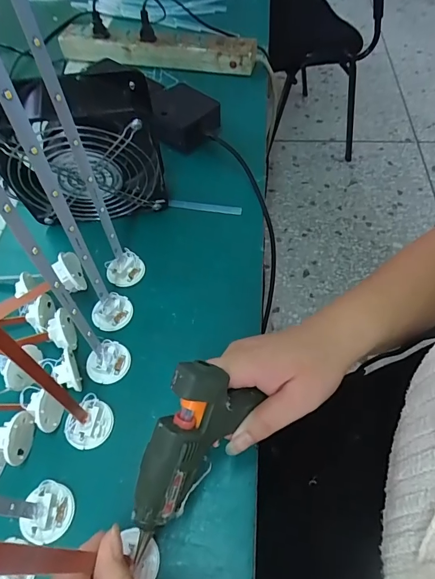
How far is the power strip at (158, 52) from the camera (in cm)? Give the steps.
Opposite edges: (58, 39), (255, 57)
True size ≈ 31.1 cm
Size in pixels = sqrt((255 - 58)^2 + (57 - 39)^2) = 198 px
Focal length ≈ 390 px
Distance = focal length * true size / size in pixels = 390 * 31.1 / 198 = 61.3 cm
